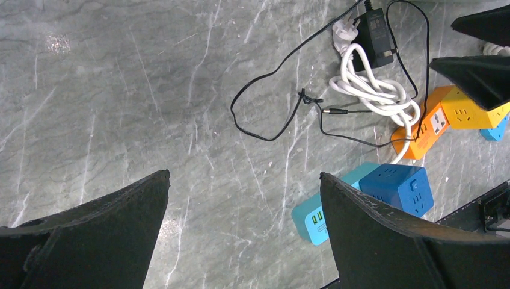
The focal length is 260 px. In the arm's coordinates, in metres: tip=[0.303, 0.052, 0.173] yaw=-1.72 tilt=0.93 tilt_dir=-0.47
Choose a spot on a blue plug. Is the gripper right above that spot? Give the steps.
Blue plug: at (307, 214)
Spot straight below the gripper: (193, 157)
Gap right in the image: about 0.143 m
Gap up in the image: about -0.075 m
Image right, in the arm's axes = (cos(yaw), sin(yaw)) = (cos(-1.72), sin(-1.72)) = (-0.149, -0.989)
Image up, in the arm's axes = (-sin(yaw), cos(yaw)) = (0.989, -0.149)
Move = gap right * image right + gap up * image up = 0.143 * (-0.149, -0.989) + (-0.075) * (0.989, -0.149) = (-0.095, -0.130) m
Goal = tip + move = (0.303, 0.052) + (-0.095, -0.130) = (0.208, -0.078) m
Distance to move = sqrt((-0.095)^2 + (-0.130)^2) = 0.161 m
Lined up (within 0.02 m)? 0.161 >= 0.02, so no
